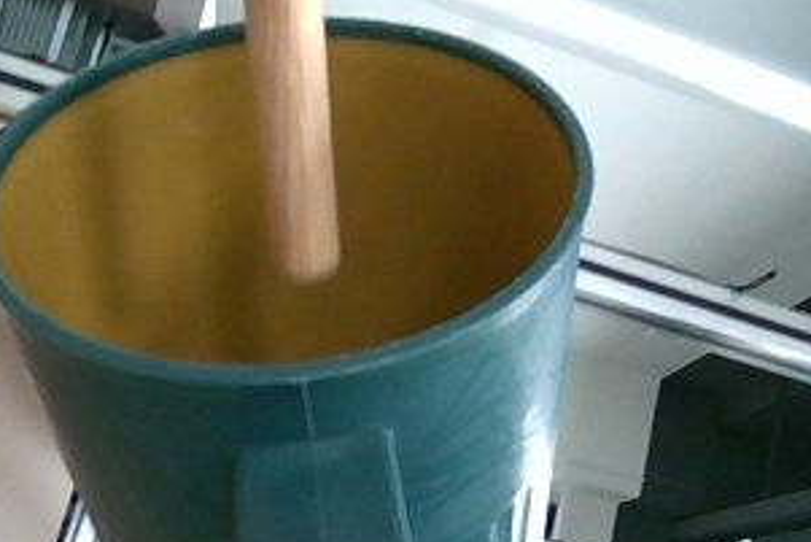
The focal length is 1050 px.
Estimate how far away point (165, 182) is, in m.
0.17
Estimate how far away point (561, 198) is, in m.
0.14
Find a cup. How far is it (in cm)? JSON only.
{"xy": [308, 467], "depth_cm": 10.9}
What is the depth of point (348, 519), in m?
0.11
